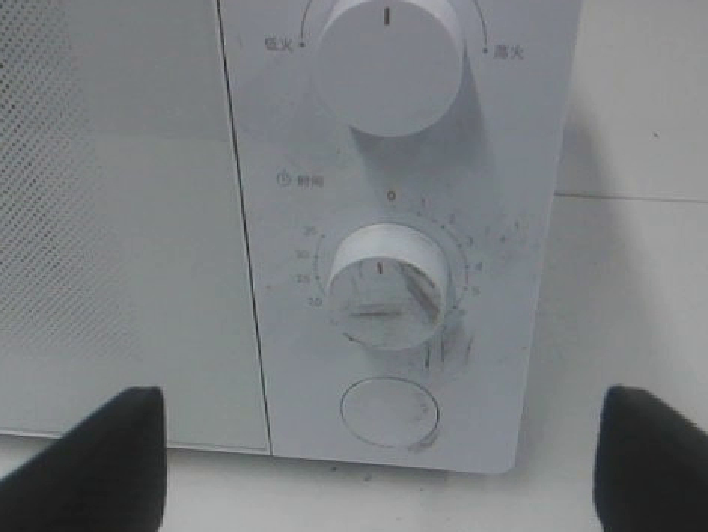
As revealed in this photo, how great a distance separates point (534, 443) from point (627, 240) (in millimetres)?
185

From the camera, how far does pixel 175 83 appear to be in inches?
8.44

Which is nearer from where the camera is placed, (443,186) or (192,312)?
(443,186)

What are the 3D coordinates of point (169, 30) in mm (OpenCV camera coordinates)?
(-50, -64, 206)

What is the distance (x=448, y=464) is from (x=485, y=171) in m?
0.13

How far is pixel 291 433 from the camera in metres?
0.29

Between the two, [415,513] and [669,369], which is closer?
[415,513]

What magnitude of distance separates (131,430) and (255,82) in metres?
0.13

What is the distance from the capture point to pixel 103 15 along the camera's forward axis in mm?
206

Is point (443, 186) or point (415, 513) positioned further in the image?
point (415, 513)

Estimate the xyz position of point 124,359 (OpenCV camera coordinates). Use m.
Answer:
(-0.084, 0.034, 0.281)

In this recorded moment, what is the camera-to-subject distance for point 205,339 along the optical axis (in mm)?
270

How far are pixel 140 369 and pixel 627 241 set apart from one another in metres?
0.30

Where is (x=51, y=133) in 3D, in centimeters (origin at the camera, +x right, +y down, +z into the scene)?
(-9.0, -4.0, 23.0)

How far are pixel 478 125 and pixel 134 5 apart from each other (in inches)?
3.85

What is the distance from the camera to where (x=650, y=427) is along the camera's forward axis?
10.1 cm

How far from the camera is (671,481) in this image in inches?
3.75

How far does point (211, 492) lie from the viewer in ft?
1.01

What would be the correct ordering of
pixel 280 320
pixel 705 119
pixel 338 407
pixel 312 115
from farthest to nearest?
pixel 705 119 > pixel 338 407 > pixel 280 320 > pixel 312 115

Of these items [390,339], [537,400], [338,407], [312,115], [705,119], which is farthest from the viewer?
[705,119]

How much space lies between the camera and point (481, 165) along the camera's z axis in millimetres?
214

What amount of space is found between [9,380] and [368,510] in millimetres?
146

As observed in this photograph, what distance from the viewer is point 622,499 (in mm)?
110
